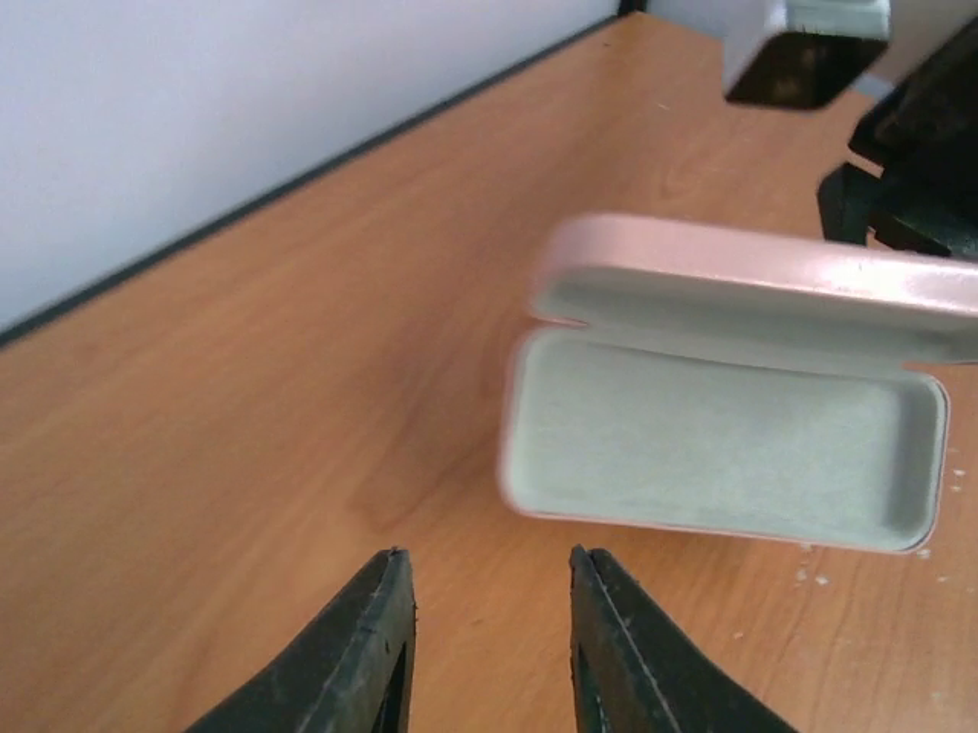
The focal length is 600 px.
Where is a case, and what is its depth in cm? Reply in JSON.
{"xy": [714, 382], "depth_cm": 22.5}
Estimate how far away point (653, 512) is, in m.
0.225
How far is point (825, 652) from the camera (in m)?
0.246
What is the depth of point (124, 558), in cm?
23.7
